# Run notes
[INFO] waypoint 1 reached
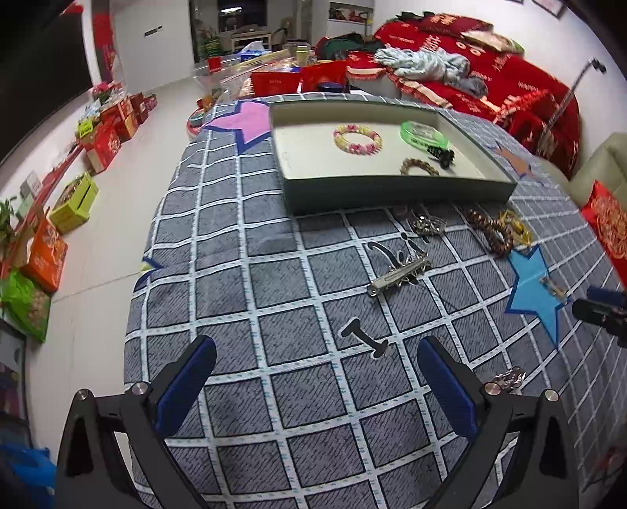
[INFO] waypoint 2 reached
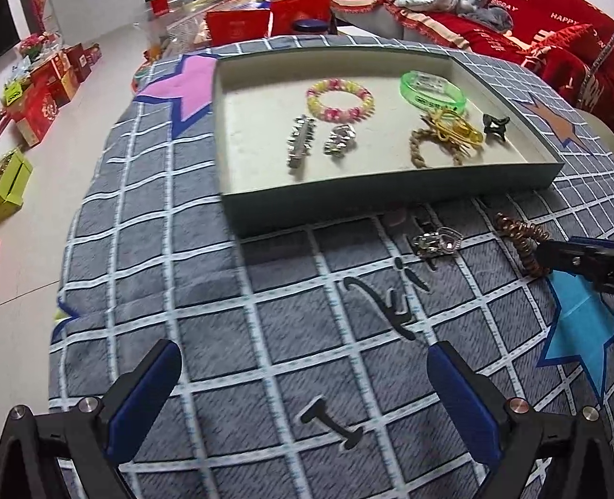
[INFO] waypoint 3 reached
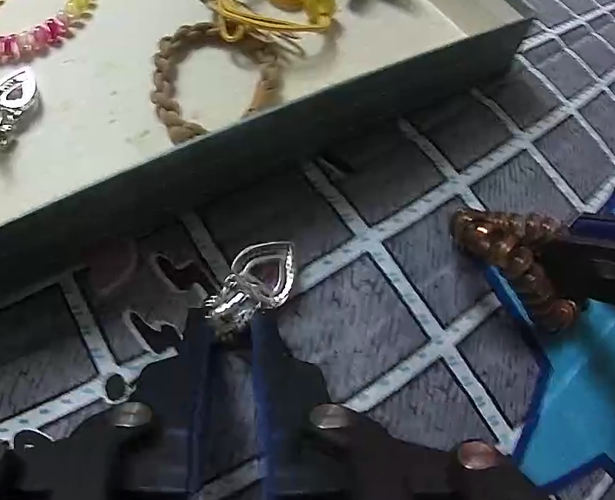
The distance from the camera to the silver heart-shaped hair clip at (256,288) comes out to 5.3 inches.
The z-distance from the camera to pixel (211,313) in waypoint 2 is 5.8 inches.
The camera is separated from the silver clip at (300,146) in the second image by 8.0 inches.
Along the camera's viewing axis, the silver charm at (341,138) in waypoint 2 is 8.4 inches out.
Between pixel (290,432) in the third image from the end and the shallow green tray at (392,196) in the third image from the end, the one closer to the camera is pixel (290,432) in the third image from the end.
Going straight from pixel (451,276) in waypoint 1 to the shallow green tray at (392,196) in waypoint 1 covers 3.5 inches.
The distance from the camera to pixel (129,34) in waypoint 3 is 6.7 inches.
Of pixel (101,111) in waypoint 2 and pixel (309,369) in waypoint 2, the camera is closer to pixel (309,369) in waypoint 2.
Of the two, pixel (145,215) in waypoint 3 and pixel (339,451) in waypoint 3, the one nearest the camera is pixel (339,451) in waypoint 3.
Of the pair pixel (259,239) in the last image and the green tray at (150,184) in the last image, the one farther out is pixel (259,239) in the last image.
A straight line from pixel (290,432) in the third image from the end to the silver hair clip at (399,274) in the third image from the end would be 5.0 inches long.
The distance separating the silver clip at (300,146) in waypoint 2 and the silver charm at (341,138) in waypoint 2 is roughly 1.3 inches.
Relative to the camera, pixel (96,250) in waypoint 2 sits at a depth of 6.6 inches.
